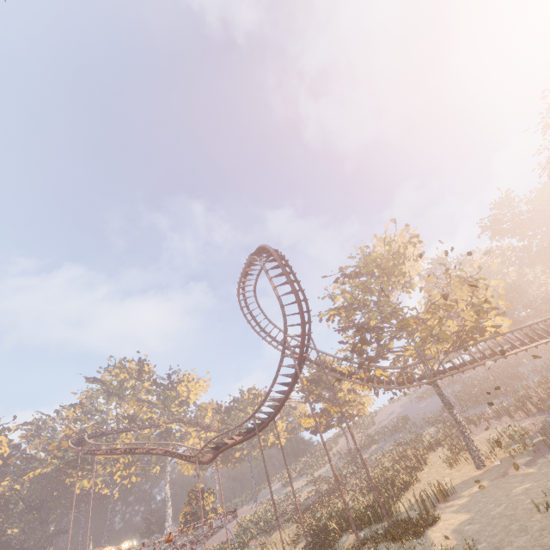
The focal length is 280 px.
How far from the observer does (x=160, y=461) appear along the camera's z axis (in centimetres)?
6862

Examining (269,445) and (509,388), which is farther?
(269,445)

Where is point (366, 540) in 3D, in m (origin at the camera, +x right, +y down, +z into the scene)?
(4.85, 14.06, 14.59)

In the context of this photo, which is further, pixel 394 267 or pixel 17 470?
pixel 17 470

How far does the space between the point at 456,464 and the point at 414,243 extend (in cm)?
1953

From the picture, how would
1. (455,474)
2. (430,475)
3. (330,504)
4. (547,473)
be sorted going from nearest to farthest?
(547,473)
(455,474)
(430,475)
(330,504)

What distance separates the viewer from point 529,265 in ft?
210

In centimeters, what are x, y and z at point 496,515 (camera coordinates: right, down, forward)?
(934, 1013, 1160)

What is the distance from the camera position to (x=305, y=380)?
4219 cm

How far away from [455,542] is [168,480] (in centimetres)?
6757

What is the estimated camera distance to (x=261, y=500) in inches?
2117

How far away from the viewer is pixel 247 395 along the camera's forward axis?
209 feet

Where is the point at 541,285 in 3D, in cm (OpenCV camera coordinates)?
(5743, 231, 5919)

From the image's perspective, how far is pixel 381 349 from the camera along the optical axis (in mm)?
24531

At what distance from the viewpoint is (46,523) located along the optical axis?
172ft

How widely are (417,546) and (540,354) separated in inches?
2119

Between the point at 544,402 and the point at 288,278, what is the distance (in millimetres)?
27241

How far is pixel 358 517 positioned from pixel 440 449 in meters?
14.8

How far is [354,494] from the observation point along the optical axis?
2988cm

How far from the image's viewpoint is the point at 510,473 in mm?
17266

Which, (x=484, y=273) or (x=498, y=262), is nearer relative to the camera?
(x=484, y=273)

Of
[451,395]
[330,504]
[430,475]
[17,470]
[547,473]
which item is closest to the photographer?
[547,473]

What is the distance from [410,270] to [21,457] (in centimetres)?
9503
